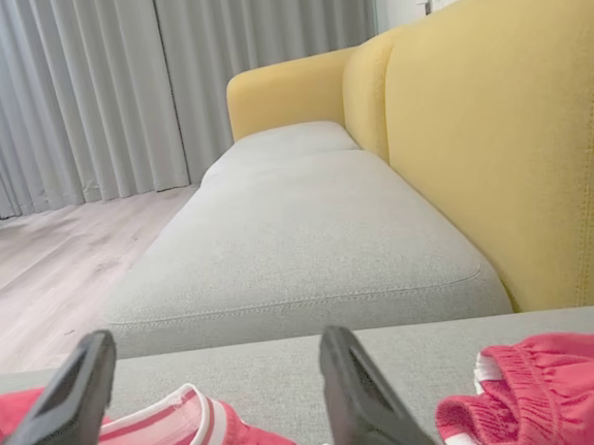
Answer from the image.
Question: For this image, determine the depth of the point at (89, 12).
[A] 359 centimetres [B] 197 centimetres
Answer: A

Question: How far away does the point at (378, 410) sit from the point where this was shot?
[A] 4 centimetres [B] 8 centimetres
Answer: B

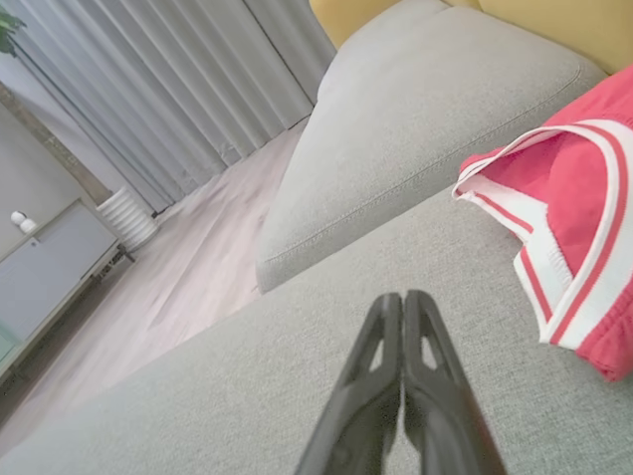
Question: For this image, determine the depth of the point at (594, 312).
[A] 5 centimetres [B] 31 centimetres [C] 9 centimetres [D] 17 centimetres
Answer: D

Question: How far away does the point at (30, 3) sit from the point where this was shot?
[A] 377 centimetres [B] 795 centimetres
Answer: A

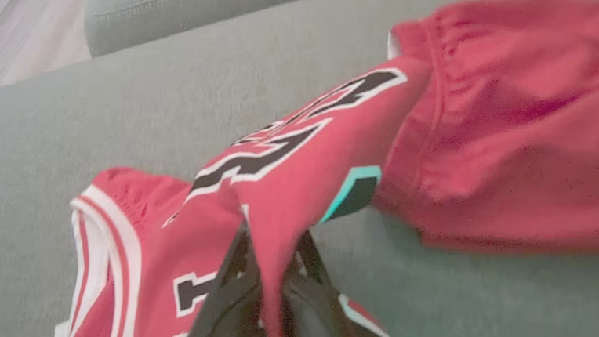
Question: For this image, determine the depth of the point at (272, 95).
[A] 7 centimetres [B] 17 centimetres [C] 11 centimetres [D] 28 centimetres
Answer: D

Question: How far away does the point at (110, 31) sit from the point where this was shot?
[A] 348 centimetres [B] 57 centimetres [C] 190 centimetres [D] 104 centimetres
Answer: B

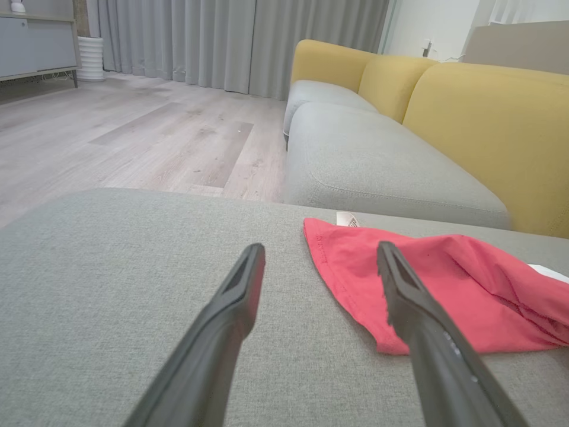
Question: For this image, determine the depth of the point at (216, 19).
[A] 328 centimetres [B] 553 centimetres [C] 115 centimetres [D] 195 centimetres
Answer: A

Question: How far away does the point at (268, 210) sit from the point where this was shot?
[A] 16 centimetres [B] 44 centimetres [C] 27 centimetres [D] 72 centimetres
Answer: B

